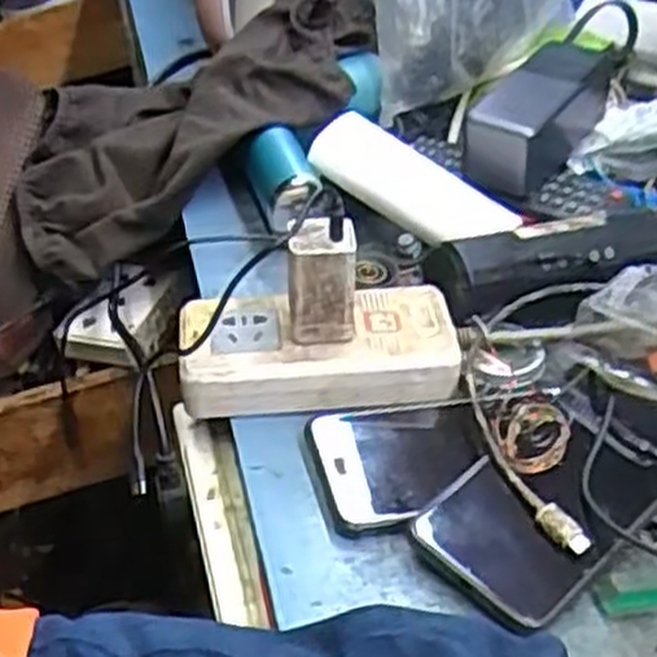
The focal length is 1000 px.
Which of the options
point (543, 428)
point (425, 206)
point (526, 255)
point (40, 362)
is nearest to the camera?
point (543, 428)

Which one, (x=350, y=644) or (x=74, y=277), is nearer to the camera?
(x=350, y=644)

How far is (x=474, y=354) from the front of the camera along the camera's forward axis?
1.815 feet

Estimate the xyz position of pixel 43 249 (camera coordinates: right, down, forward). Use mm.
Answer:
(-206, -56, 725)

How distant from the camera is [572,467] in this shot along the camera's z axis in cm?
48.6

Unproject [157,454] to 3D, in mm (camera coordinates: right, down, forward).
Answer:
(-93, 68, 535)

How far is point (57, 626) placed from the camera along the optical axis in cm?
34.8

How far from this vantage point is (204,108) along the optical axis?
0.729 metres

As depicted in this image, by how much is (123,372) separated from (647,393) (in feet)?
1.226

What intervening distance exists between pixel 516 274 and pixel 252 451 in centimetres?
18.3

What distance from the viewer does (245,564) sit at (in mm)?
485

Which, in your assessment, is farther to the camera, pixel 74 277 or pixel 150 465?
pixel 74 277

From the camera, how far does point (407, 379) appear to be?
532 millimetres

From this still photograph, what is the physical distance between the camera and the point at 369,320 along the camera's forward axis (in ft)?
1.797

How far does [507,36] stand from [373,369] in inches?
14.52

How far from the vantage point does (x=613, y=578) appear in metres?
0.445

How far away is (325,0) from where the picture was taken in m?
0.751

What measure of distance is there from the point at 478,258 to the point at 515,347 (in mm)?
56

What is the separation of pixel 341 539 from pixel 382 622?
0.423ft

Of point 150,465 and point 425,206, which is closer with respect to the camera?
point 150,465

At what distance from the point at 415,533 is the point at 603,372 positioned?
0.468 ft

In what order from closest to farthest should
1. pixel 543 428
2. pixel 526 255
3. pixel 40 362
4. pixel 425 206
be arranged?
pixel 543 428 < pixel 526 255 < pixel 425 206 < pixel 40 362

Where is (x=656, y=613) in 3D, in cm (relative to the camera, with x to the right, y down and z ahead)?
(14.9, 13.0, 44.8)
